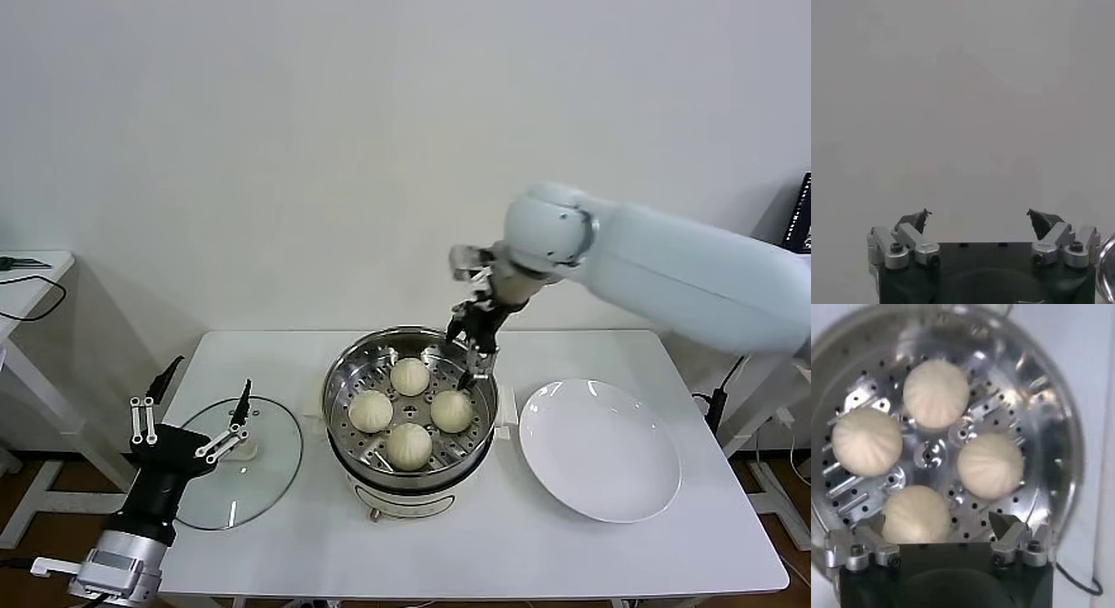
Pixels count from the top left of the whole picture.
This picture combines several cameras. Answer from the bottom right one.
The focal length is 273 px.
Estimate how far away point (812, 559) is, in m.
0.228
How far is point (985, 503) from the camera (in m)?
0.328
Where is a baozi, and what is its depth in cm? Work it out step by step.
Location: (937, 392)
Endpoints: (936, 359), (936, 428)
Span in the image = 428 - 359 = 69 px
Real span ~ 7.5 cm
Distance from the camera = focal length * real span / span in the image = 273 * 7.5 / 69 = 29.7 cm
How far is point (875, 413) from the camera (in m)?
0.289
